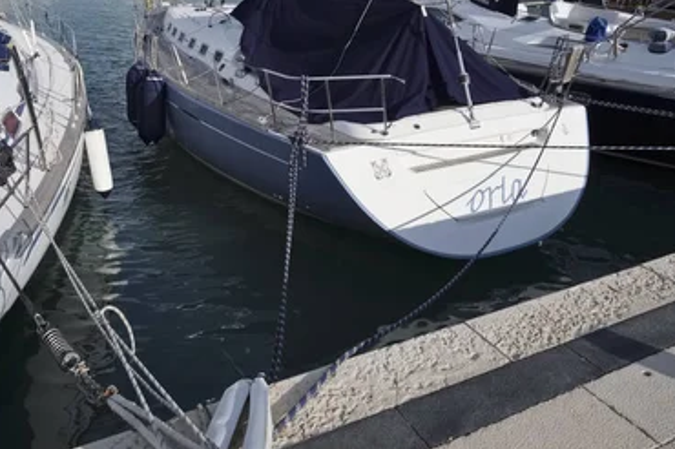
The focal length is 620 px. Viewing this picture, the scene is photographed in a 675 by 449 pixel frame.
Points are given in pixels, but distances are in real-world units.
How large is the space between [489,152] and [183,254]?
3424 millimetres

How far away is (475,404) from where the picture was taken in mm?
2876

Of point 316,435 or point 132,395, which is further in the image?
point 132,395

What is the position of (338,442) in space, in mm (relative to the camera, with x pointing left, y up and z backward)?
(-1, -889, -2649)

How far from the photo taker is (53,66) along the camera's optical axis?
9.30 metres

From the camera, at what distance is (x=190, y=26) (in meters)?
10.1

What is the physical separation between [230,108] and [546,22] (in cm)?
763

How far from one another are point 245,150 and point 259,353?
2.56m

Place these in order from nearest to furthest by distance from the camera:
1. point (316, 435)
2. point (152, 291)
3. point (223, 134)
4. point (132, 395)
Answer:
point (316, 435)
point (132, 395)
point (152, 291)
point (223, 134)

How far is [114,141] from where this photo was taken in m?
10.5

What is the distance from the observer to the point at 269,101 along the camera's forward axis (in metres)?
6.72

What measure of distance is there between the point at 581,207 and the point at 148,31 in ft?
27.1

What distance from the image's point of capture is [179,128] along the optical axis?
8876 millimetres

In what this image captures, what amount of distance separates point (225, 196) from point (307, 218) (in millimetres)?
1599

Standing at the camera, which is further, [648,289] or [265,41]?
[265,41]

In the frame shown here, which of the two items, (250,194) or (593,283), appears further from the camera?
(250,194)

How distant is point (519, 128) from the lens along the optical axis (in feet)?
19.2

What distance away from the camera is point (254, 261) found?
6.64 meters

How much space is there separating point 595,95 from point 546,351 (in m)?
7.68

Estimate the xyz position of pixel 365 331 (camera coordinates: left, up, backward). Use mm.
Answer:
(-243, -926, -5589)

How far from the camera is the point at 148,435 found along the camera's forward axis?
2.58 metres

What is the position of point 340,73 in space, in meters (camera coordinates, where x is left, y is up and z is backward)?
(-0.03, 1.51, -6.14)

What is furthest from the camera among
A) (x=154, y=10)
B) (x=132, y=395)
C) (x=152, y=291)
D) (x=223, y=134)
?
(x=154, y=10)
